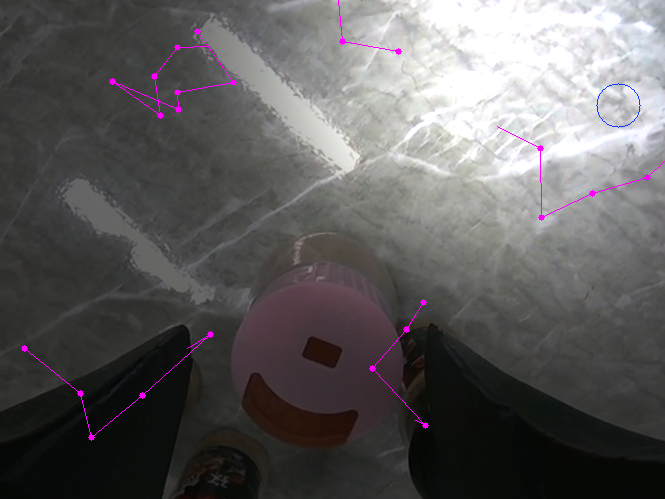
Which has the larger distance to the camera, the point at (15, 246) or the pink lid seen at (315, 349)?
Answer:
the point at (15, 246)
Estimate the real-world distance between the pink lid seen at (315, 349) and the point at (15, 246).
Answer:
18.2 cm
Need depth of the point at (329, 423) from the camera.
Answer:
13.9 cm
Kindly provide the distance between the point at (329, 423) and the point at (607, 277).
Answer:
16.9 cm
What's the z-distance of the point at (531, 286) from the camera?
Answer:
24.3 cm
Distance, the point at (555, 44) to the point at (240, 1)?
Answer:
14.0 cm
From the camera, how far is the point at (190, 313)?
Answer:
24.5 cm
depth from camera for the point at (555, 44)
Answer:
23.5 cm
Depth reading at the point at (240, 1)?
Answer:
23.4 cm
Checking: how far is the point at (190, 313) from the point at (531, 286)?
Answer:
16.0 cm
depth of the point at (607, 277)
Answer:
24.3 cm
